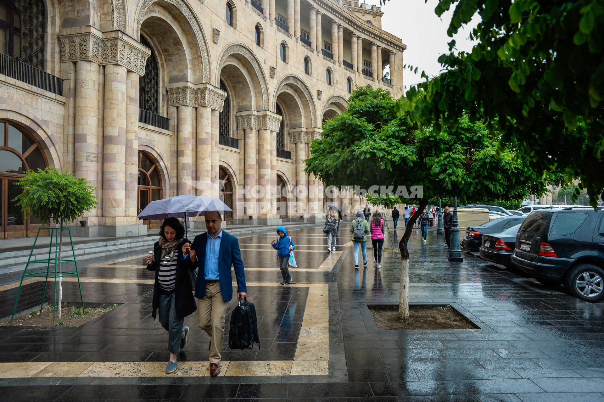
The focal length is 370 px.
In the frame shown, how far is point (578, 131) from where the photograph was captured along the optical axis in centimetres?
349

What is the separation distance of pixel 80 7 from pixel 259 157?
16252 mm

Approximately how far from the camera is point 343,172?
22.4 feet

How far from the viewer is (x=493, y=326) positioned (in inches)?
216

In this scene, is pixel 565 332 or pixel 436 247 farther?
pixel 436 247

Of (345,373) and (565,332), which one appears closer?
(345,373)

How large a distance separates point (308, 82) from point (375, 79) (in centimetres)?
1356

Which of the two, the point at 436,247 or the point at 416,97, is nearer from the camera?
the point at 416,97

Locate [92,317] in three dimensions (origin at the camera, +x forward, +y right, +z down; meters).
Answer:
(5.89, -3.35, 1.86)

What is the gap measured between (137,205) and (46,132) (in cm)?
540

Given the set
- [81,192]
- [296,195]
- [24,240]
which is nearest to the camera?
[81,192]

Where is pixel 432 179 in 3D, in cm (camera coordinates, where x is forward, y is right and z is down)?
(602, 212, -35)

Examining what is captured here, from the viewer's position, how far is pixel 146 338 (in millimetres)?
5031

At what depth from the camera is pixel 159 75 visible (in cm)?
2302

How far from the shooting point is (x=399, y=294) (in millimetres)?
6438

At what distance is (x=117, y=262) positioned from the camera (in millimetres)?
11609

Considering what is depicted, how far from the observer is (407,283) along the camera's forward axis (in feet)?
19.6

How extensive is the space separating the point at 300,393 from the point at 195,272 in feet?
6.09

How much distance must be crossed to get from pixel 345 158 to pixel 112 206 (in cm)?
1366

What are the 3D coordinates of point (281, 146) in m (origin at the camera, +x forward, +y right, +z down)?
(36.84, -2.02, -5.44)

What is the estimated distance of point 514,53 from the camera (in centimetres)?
213

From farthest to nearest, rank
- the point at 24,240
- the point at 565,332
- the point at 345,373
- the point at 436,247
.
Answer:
the point at 436,247, the point at 24,240, the point at 565,332, the point at 345,373

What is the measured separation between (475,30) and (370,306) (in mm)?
5152
